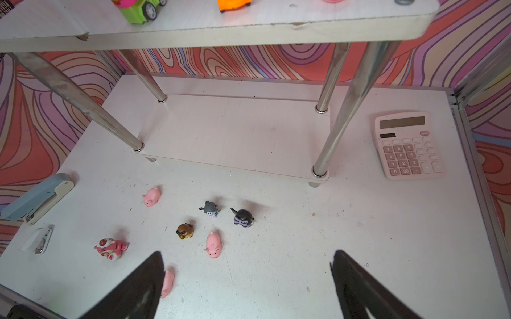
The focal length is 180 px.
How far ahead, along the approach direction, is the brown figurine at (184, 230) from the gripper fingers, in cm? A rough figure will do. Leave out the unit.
23
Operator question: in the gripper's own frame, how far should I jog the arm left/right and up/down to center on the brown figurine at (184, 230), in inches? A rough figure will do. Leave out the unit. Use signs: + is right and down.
(-6, 9)
